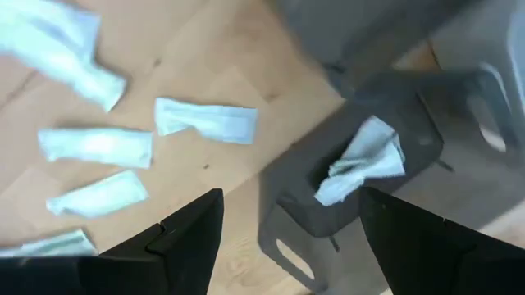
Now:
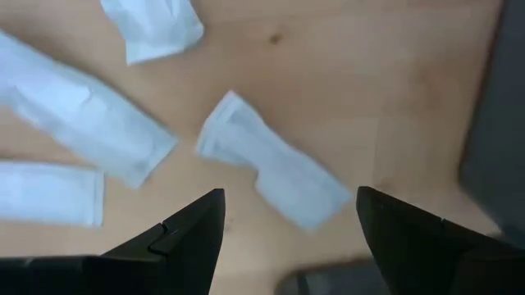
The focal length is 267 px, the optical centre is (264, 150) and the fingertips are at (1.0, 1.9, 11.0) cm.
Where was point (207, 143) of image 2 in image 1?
[163, 128]
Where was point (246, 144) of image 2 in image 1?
[180, 117]
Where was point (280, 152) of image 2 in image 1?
[197, 111]
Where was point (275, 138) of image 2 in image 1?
[190, 106]
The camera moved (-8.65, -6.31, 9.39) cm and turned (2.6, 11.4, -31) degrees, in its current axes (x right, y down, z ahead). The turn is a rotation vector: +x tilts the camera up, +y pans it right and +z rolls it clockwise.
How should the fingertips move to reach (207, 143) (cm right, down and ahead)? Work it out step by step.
Match in image 1: (163, 128)
Lens distortion: small
With the camera's turn undone = (163, 128) rotated by (-2.6, -11.4, 31) degrees = (126, 70)
Parallax in x = 126 − 207 = -81 px
Pixels from centre = 126 − 264 = -138 px
Depth = (focal length × move right − pixels from centre × move ahead) / parallax = (267 × (-8.65) − (-138) × 9.39) / (-81) = (-2309.55 − (-1295.82)) / (-81) = -1013.73 / (-81) = 12.5 cm
Right of the camera = (x − centre x) × depth / focal length = (207 − 264) × 12.5 / 267 = -2.7 cm
Down from the camera = (y − centre y) × depth / focal length = (143 − 150) × 12.5 / 267 = -0.3 cm
From the fingertips = (right, down, depth) − fingertips = (-2.7, -0.3, 12.5) − (1.0, 1.9, 11.0) = (-3.7, -2.2, 1.5) cm
Would the fingertips close on that exact spot? no
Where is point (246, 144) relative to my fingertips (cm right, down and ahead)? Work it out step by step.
Match in image 1: (180, 117)
Lens distortion: small
With the camera's turn undone = (180, 117) rotated by (-2.6, -11.4, 31) degrees = (150, 71)
Parallax in x = 150 − 246 = -96 px
Pixels from centre = 150 − 264 = -114 px
Depth = (focal length × move right − pixels from centre × move ahead) / parallax = (267 × (-8.65) − (-114) × 9.39) / (-96) = (-2309.55 − (-1070.46)) / (-96) = -1239.09 / (-96) = 12.9 cm
Right of the camera = (x − centre x) × depth / focal length = (246 − 264) × 12.9 / 267 = -0.9 cm
Down from the camera = (y − centre y) × depth / focal length = (144 − 150) × 12.9 / 267 = -0.3 cm
From the fingertips = (right, down, depth) − fingertips = (-0.9, -0.3, 12.9) − (1.0, 1.9, 11.0) = (-1.9, -2.2, 1.9) cm
Would the fingertips close on that exact spot? no
